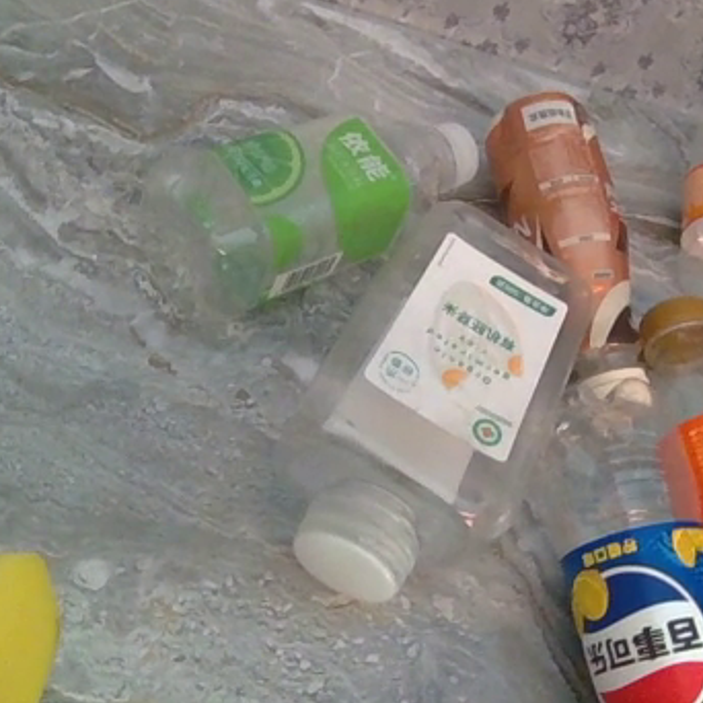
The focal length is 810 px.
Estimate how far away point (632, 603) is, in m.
0.280
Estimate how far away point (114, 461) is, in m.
0.284
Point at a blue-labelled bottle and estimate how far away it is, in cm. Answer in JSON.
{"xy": [652, 613], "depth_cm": 27.6}
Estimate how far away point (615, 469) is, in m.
0.330
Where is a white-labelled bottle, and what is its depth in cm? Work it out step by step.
Pixel: (422, 420)
Edges: (329, 355), (527, 473)
Apparent size = sqrt((527 - 329)^2 + (473 - 355)^2) = 230 px
Physical size: about 8.3 cm
Distance from the camera = focal length * physical size / apparent size = 810 * 8.3 / 230 = 29.2 cm
